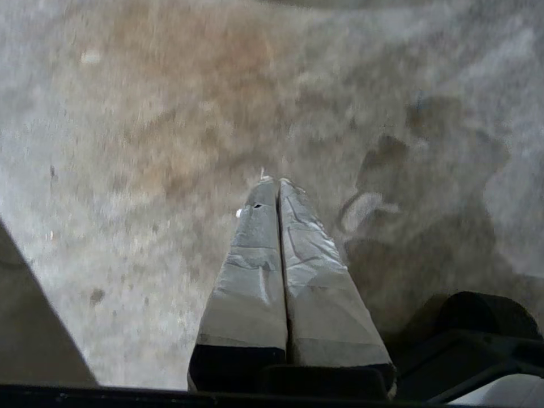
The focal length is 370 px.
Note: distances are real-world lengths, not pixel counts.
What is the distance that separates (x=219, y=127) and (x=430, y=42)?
310mm

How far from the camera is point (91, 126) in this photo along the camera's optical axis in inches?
19.55

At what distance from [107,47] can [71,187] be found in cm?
20.2

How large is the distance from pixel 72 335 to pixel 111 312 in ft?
0.24

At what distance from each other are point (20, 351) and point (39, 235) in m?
0.19

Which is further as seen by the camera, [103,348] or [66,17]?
[103,348]

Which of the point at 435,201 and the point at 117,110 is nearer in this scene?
the point at 117,110

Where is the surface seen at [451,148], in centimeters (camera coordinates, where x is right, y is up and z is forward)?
(25.2, 7.8, 53.9)

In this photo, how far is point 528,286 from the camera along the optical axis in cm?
57.2

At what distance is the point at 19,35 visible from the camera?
1.561 ft

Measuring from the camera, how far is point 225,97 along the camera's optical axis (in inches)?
19.95

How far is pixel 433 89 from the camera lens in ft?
1.73

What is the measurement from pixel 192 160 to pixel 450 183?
1.211ft

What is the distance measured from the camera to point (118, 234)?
1.694 ft

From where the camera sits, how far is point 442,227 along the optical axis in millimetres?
552

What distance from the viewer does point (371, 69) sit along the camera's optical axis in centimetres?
51.7

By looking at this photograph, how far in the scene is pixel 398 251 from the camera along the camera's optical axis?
55.2 cm

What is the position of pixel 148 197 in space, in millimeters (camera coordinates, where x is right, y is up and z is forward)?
(-179, 9, 513)

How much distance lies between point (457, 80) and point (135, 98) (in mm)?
447

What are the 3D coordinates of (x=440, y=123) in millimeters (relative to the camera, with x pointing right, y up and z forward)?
(233, 112, 533)

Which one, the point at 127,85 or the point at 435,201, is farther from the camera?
the point at 435,201
